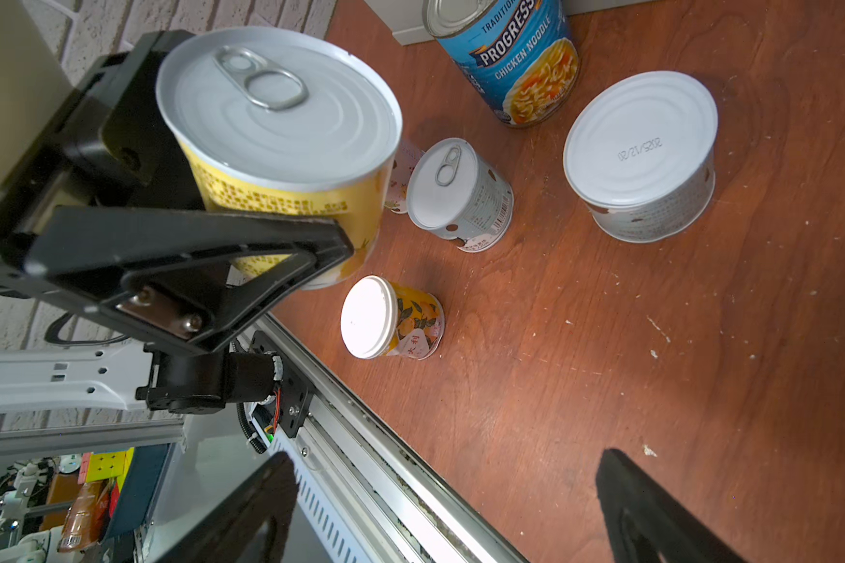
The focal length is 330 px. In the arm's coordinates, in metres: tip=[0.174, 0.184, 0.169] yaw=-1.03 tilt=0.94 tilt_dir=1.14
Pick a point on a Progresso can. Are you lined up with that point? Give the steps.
Progresso can: pixel (507, 41)
Where the gripper would land, going straight down: (591, 414)
Offset right in the picture ≈ -0.007 m
Offset up in the picture ≈ 0.233 m
Picture right, in the arm's axes = (cos(yaw), sin(yaw)) = (cos(-1.03), sin(-1.03)) = (0.515, -0.857)
Picture up, in the arm's axes = (-sin(yaw), cos(yaw)) = (0.857, 0.515)
Move = offset right * picture right + offset up * picture up = -0.007 * (0.515, -0.857) + 0.233 * (0.857, 0.515) = (0.196, 0.126) m
Target = tip + move = (0.174, 0.184) + (0.196, 0.126) = (0.370, 0.310) m
Length of the move = sqrt(0.196^2 + 0.126^2) = 0.233 m
Lined up (within 0.02 m)? 0.233 >= 0.02, so no
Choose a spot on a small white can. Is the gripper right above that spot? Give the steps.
Small white can: pixel (459, 196)
Where the gripper would land, going straight down: (591, 414)
Offset right in the picture ≈ -0.066 m
Offset up in the picture ≈ 0.153 m
Picture right, in the arm's axes = (cos(yaw), sin(yaw)) = (cos(-1.03), sin(-1.03)) = (0.515, -0.857)
Picture up, in the arm's axes = (-sin(yaw), cos(yaw)) = (0.857, 0.515)
Move = offset right * picture right + offset up * picture up = -0.066 * (0.515, -0.857) + 0.153 * (0.857, 0.515) = (0.097, 0.135) m
Target = tip + move = (0.174, 0.184) + (0.097, 0.135) = (0.271, 0.319) m
Length of the move = sqrt(0.097^2 + 0.135^2) = 0.166 m
Lined up (within 0.02 m)? 0.166 >= 0.02, so no
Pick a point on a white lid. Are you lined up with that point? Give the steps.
White lid: pixel (655, 105)
Where the gripper would land, going straight down: (591, 414)
Offset right in the picture ≈ 0.067 m
Offset up in the picture ≈ 0.159 m
Picture right, in the arm's axes = (cos(yaw), sin(yaw)) = (cos(-1.03), sin(-1.03)) = (0.515, -0.857)
Picture up, in the arm's axes = (-sin(yaw), cos(yaw)) = (0.857, 0.515)
Move = offset right * picture right + offset up * picture up = 0.067 * (0.515, -0.857) + 0.159 * (0.857, 0.515) = (0.171, 0.024) m
Target = tip + move = (0.174, 0.184) + (0.171, 0.024) = (0.345, 0.208) m
Length of the move = sqrt(0.171^2 + 0.024^2) = 0.173 m
Lined up (within 0.02 m)? 0.173 >= 0.02, so no
